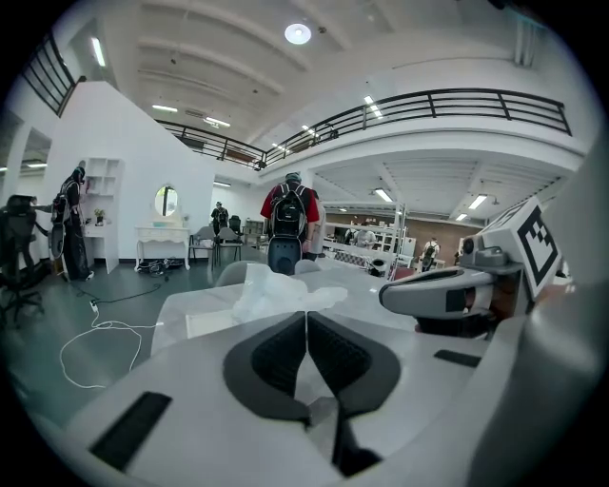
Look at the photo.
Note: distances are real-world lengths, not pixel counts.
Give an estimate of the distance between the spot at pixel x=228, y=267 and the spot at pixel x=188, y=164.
approx 3.01 m

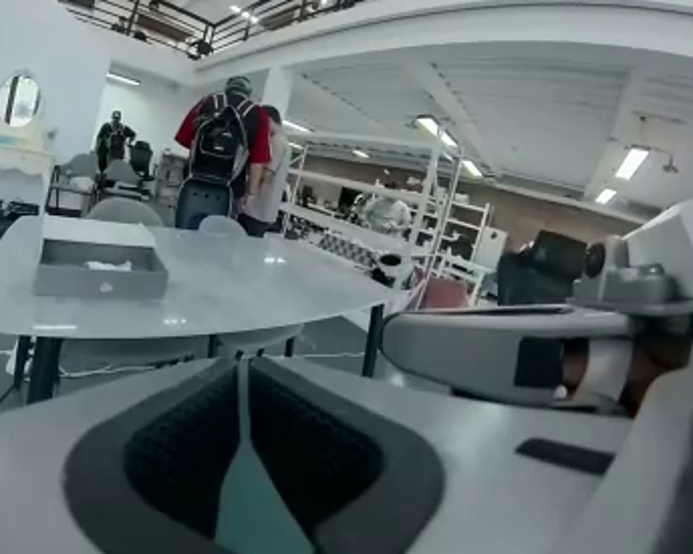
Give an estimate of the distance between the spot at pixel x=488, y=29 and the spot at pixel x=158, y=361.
approx 2.76 m

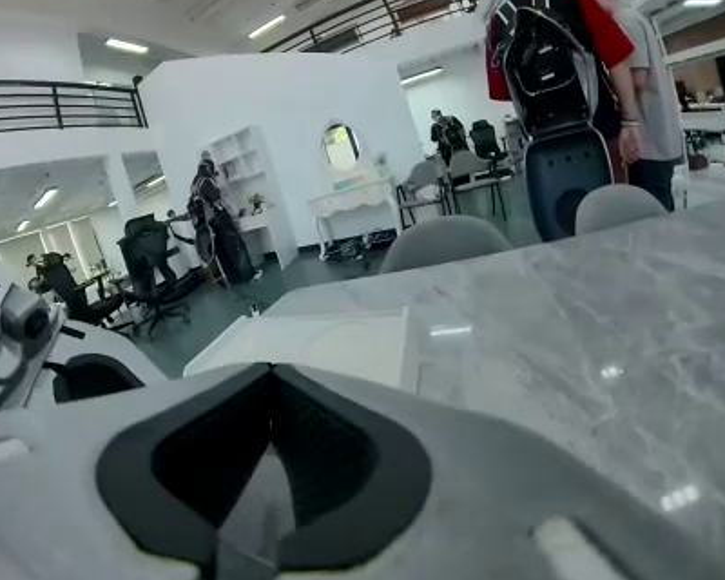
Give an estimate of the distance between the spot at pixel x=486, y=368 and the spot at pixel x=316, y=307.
approx 0.34 m

